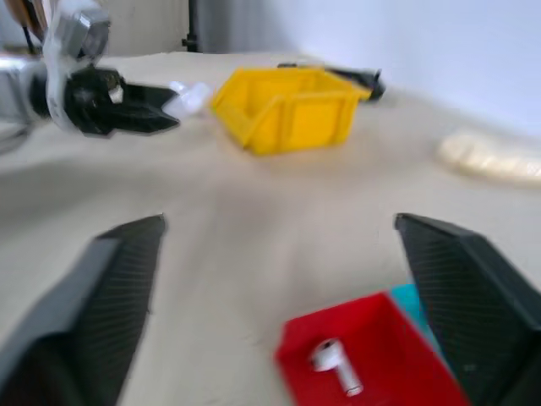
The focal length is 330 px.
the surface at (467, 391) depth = 7 centimeters
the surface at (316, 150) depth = 46 centimeters
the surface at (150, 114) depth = 30 centimeters
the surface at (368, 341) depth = 22 centimeters
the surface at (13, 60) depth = 30 centimeters
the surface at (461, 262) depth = 7 centimeters
